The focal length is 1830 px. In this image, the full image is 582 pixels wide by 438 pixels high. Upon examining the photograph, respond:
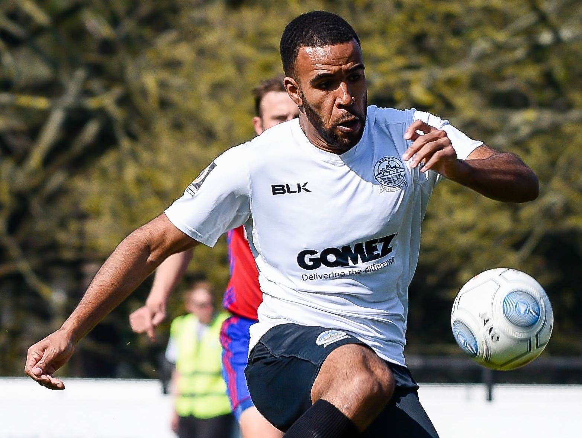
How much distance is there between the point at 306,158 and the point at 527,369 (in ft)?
43.2

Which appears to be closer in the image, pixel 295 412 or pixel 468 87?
pixel 295 412

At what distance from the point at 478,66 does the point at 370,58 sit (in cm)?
152

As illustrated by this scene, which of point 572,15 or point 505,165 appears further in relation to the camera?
point 572,15

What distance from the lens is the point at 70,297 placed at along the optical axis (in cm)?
3206

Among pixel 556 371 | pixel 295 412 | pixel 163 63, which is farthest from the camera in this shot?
pixel 163 63

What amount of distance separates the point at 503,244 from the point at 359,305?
66.8 feet

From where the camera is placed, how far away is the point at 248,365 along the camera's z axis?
22.9 ft

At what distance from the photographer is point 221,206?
6.81 metres

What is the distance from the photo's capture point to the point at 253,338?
23.2ft

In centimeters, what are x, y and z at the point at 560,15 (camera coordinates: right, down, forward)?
(373, -282, 2530)

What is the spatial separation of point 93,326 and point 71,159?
27516 millimetres

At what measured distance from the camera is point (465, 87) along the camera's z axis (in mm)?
25219

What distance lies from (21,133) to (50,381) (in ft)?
90.9

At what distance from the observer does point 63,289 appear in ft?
106

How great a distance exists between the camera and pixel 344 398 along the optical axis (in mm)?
5672

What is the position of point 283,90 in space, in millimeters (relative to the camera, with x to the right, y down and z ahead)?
(-39, -671, 9531)

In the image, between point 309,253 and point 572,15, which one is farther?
point 572,15

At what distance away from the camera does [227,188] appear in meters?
6.76

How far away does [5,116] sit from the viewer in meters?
31.8

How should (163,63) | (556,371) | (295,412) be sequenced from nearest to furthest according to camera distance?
(295,412) → (556,371) → (163,63)

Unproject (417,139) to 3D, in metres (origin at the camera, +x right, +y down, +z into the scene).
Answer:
(0.41, -0.26, 5.96)

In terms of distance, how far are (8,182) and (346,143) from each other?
24407 mm
